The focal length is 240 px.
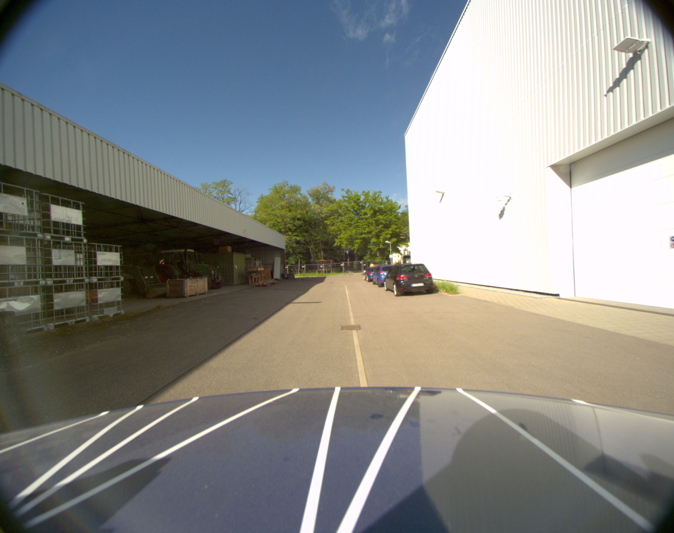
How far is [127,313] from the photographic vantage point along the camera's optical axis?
8921mm

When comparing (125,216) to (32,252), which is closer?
(32,252)

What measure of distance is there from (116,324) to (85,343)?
2.01 m

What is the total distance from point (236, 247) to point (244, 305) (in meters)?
22.9

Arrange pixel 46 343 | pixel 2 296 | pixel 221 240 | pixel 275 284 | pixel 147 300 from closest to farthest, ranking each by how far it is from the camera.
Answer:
1. pixel 46 343
2. pixel 2 296
3. pixel 147 300
4. pixel 275 284
5. pixel 221 240

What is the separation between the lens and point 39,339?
5677mm

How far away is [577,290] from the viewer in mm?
7687

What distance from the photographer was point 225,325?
6874mm

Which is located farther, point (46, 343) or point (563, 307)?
point (563, 307)

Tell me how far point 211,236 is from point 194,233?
2131mm

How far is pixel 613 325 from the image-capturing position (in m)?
5.19

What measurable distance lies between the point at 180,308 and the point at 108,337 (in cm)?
398

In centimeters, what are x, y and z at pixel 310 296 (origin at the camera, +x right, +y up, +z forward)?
(-155, -151, 1334)

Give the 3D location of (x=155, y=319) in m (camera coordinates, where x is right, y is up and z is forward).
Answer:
(-6.12, -1.70, 7.92)

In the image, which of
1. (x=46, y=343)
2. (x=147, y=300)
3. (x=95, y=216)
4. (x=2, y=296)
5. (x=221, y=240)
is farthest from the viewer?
(x=221, y=240)

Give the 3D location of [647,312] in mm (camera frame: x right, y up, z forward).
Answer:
(7760, -1079, 5940)

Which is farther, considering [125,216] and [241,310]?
[125,216]

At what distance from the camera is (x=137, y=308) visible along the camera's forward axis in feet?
32.9

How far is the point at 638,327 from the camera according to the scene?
501 centimetres

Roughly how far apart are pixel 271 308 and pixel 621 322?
9902 mm

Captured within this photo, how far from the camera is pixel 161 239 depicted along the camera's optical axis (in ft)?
73.4

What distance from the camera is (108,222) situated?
15.3 m

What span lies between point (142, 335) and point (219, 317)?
222cm
